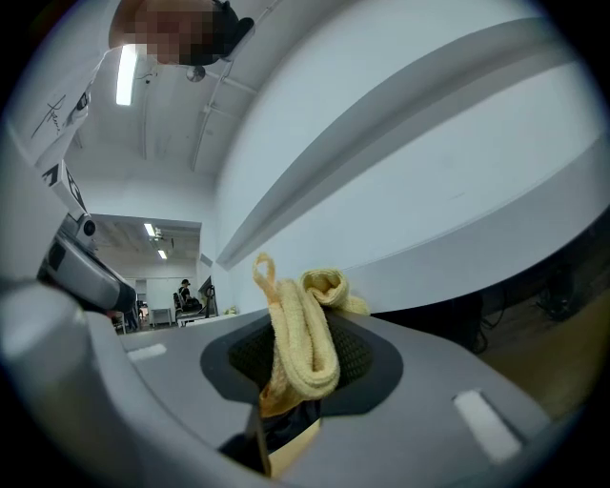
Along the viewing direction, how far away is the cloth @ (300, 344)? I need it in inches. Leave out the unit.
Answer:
2.8
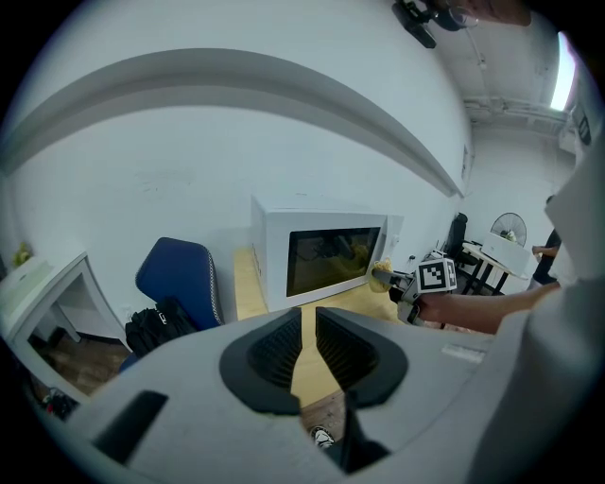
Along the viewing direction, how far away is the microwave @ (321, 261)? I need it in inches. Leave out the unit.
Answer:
12.9
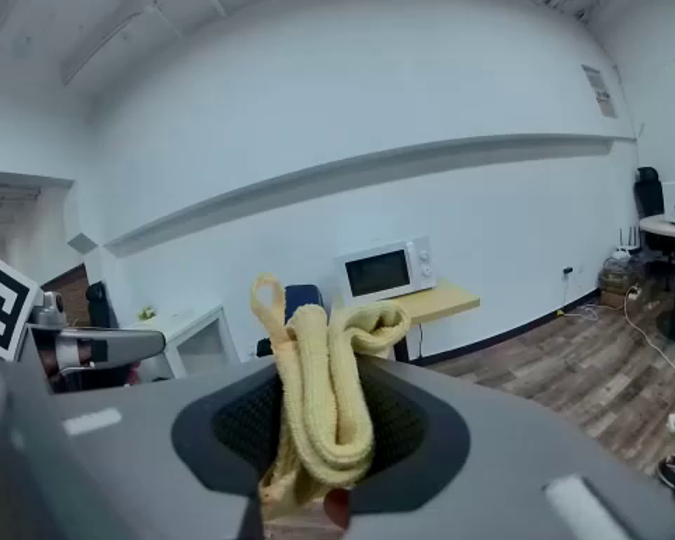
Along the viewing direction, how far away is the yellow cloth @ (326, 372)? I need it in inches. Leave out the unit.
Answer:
3.3
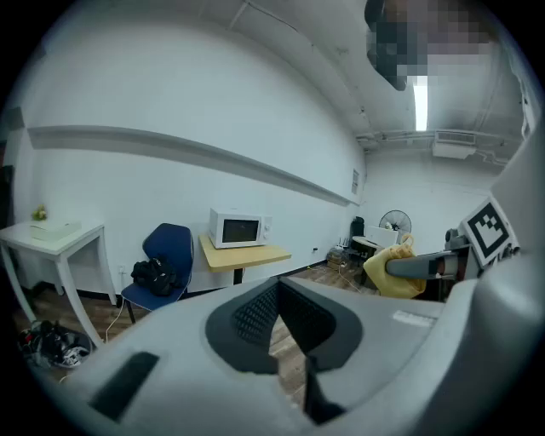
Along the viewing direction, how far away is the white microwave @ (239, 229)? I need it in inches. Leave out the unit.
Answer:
35.5
